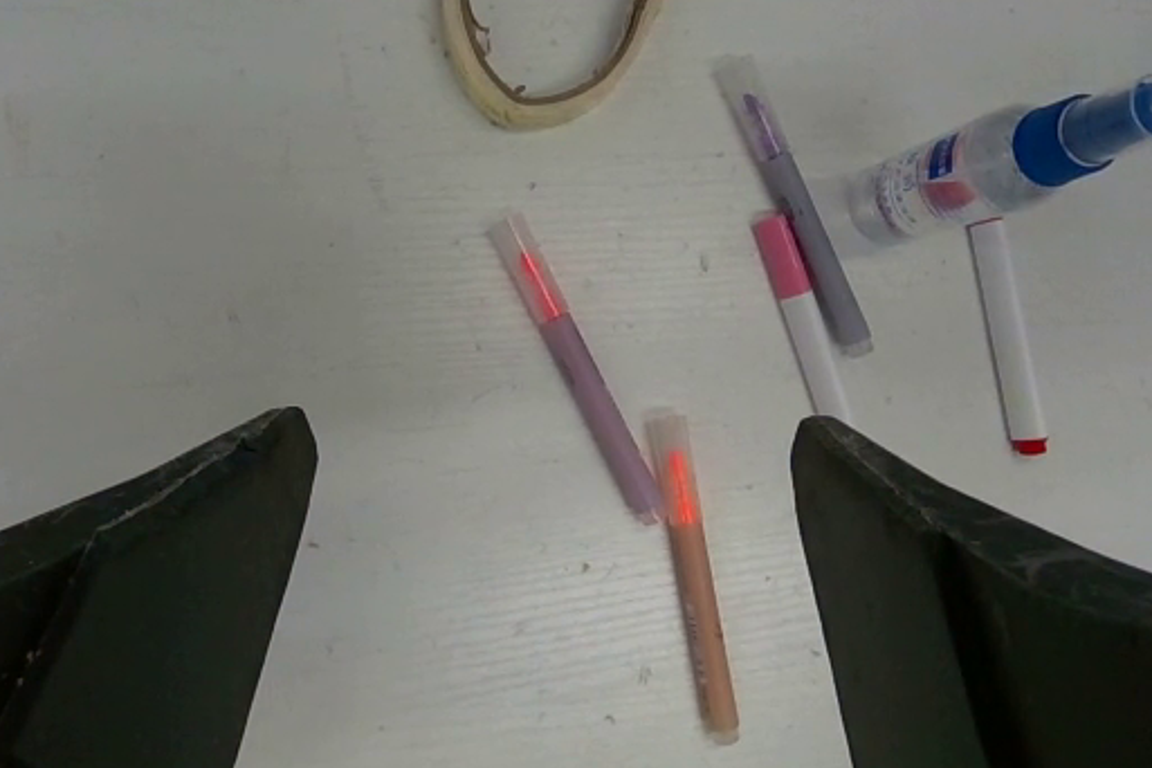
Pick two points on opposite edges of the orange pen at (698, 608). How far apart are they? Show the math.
Actual size ~ 12.1 cm
Endpoints: (664, 411), (722, 741)
Apparent size = sqrt((722 - 664)**2 + (741 - 411)**2) = 335 px
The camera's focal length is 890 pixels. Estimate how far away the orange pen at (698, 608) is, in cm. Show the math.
Depth = focal length * actual size / apparent size = 890 * 12.1 / 335 = 32.1 cm
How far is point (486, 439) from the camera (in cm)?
31.1
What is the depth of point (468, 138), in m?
0.315
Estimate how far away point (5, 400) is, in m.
0.285
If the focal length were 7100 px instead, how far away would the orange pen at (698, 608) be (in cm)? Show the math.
Depth = focal length * actual size / apparent size = 7100 * 12.1 / 335 = 256.4 cm
